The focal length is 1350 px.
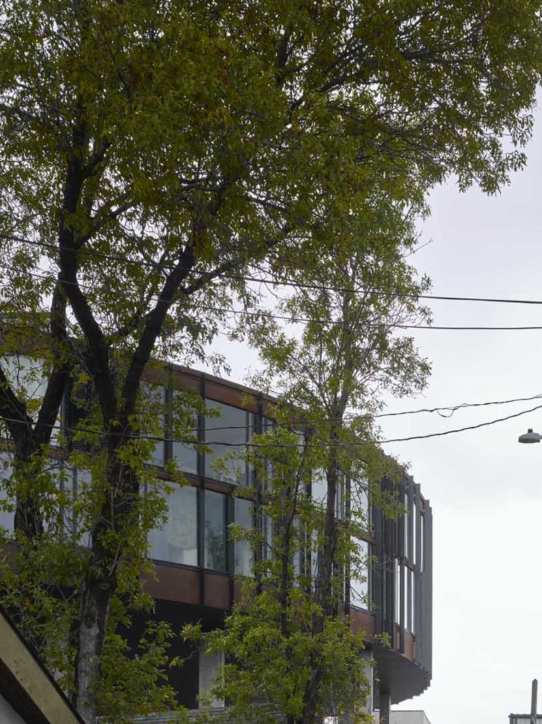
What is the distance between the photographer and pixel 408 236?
73.8 feet

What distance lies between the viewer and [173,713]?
26.2 m

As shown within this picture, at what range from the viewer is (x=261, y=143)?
15141mm

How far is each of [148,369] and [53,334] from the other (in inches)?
79.2

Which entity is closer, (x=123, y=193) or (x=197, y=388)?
(x=123, y=193)

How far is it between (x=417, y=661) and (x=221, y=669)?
76.6ft

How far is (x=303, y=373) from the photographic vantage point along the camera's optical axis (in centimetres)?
2646

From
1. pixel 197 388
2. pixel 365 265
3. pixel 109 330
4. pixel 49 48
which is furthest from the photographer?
pixel 197 388

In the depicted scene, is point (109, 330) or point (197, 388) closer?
point (109, 330)

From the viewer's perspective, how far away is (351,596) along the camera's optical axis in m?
34.2

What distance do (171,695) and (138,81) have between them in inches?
373

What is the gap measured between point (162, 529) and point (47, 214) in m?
17.7

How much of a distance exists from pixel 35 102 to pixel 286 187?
3190mm

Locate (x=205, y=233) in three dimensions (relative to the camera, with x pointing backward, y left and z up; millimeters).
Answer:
(-16066, 757, 1489)

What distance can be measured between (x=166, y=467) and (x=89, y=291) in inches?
116

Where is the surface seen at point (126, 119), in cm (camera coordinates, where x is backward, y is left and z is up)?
(-1466, 152, 254)

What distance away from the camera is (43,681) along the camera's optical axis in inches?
548

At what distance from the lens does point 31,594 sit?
1922cm

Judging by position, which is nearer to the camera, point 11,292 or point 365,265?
point 11,292

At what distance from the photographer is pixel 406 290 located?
23859 mm

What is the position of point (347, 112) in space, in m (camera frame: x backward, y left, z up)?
(-17.24, -0.96, 3.09)

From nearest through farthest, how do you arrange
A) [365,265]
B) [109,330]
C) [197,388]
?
[109,330], [365,265], [197,388]

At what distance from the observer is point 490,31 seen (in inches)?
674
